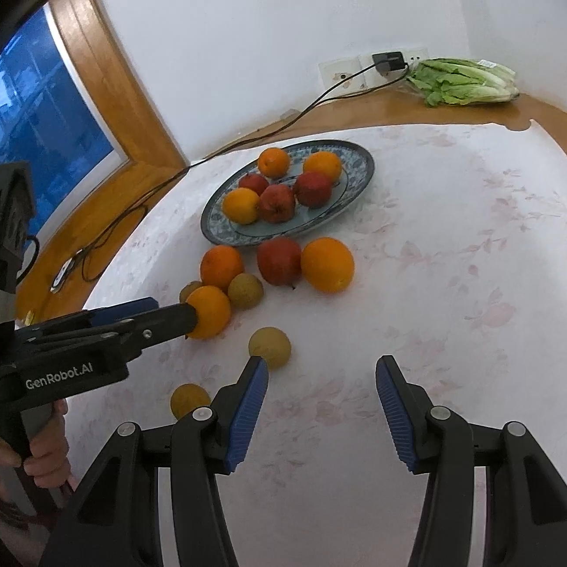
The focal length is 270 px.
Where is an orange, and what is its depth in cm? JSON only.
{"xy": [326, 258], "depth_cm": 15.4}
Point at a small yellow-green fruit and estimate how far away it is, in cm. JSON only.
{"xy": [268, 343], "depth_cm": 13.9}
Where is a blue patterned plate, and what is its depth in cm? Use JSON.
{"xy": [357, 162], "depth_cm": 23.6}
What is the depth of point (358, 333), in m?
0.149
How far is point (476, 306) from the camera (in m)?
0.135
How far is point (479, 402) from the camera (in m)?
0.106
